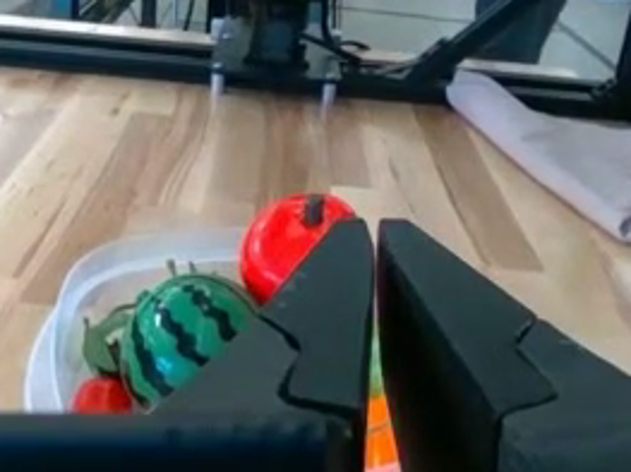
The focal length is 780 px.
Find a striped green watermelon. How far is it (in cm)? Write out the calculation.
Pixel: (195, 312)
Endpoints: (123, 377), (227, 281)
Apparent size = √((227 − 123)² + (377 − 281)²) = 142 px
Real size ≈ 5.4 cm
Distance = focal length × real size / apparent size = 780 × 5.4 / 142 = 29.7 cm
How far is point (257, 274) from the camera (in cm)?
32.3
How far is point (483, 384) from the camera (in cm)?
6.3
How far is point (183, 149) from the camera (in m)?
0.606
